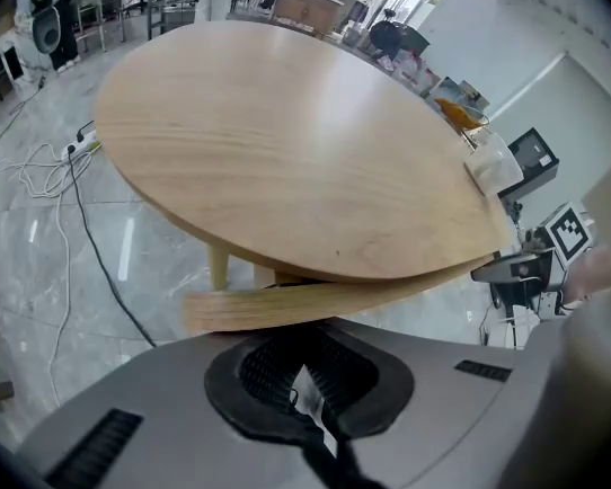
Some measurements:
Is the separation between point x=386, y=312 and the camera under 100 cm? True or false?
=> True
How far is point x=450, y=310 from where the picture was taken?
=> 83.3 cm
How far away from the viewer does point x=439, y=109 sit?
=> 149.3 cm
